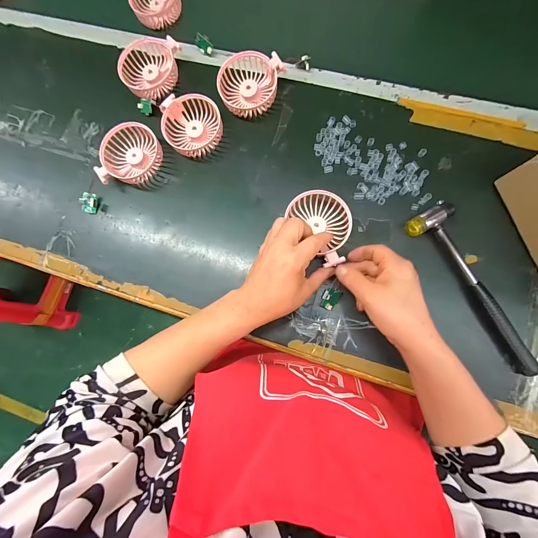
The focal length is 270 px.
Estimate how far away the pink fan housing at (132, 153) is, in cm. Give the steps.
Edges: (99, 153), (163, 153)
Actual span ≈ 10.1 cm
Span in pixels = 163 − 99 = 64 px
Depth = focal length × actual span ÷ span in pixels = 270 × 10.1 ÷ 64 = 42.6 cm
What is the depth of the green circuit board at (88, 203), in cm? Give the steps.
Edges: (89, 192), (89, 214)
Actual span ≈ 3.4 cm
Span in pixels = 214 − 192 = 22 px
Depth = focal length × actual span ÷ span in pixels = 270 × 3.4 ÷ 22 = 41.7 cm
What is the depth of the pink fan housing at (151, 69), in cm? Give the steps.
Edges: (152, 37), (152, 101)
Actual span ≈ 10.3 cm
Span in pixels = 101 − 37 = 64 px
Depth = focal length × actual span ÷ span in pixels = 270 × 10.3 ÷ 64 = 43.5 cm
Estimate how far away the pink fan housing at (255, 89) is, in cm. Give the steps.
Edges: (218, 70), (284, 70)
Actual span ≈ 10.1 cm
Span in pixels = 284 − 218 = 66 px
Depth = focal length × actual span ÷ span in pixels = 270 × 10.1 ÷ 66 = 41.3 cm
